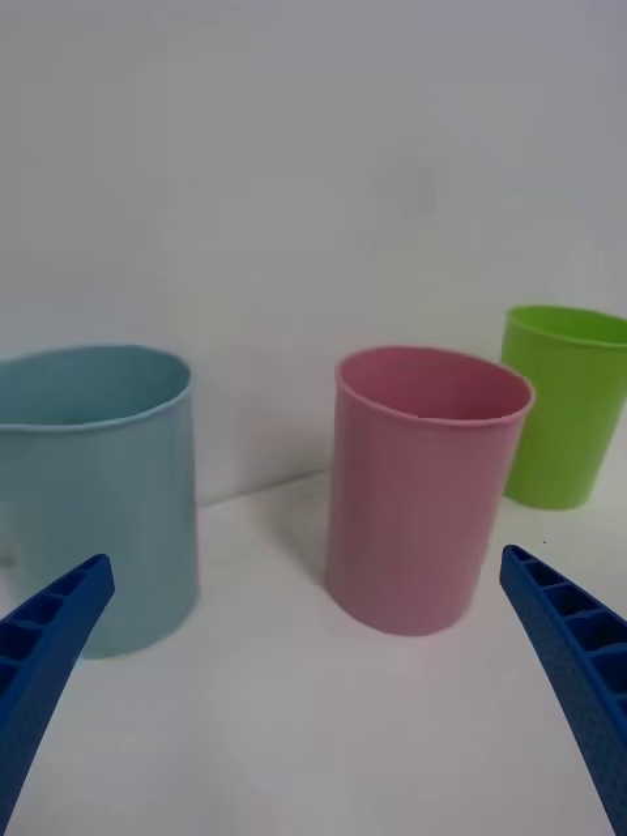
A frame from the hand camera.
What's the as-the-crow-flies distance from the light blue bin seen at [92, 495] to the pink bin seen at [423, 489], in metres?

0.238 metres

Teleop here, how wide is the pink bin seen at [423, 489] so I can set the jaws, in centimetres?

14.5 centimetres

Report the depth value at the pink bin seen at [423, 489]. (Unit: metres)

0.386 metres

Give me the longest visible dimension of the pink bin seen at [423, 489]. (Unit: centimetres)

27.0 centimetres

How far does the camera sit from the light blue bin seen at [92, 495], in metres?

0.354 metres

